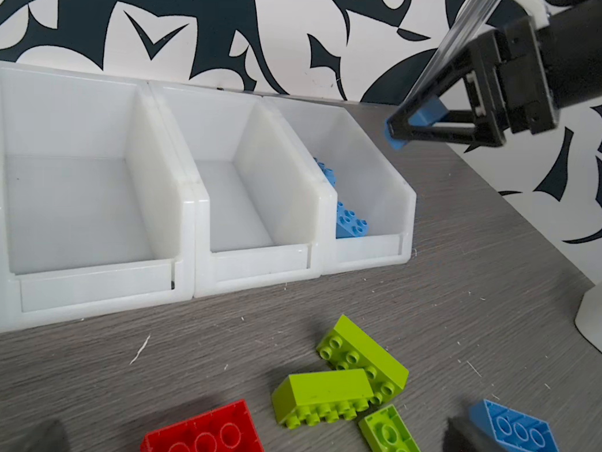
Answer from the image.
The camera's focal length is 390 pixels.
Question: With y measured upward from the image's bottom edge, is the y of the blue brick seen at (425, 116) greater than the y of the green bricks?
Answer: yes

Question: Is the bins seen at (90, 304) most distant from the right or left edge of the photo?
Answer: right

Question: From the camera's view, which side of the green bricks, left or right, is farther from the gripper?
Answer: right

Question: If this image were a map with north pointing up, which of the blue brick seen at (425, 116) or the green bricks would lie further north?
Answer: the blue brick

